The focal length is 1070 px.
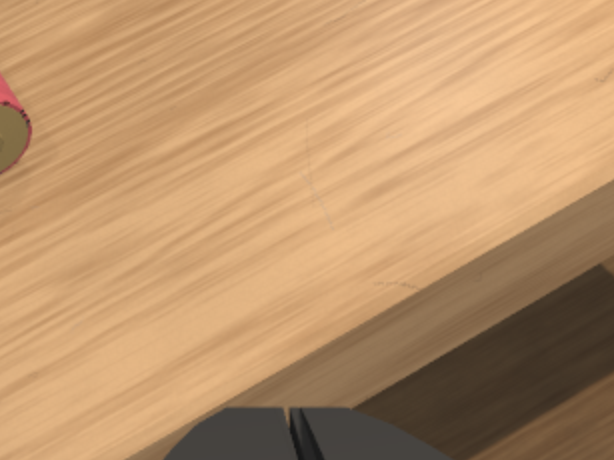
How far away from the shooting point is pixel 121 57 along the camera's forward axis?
0.24m

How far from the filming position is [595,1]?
23.0cm

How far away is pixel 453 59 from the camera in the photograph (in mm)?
226

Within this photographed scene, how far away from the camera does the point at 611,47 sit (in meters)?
0.22

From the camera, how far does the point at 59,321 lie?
0.20 m

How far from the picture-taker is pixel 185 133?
0.22m

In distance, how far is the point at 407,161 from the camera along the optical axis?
21.1 cm
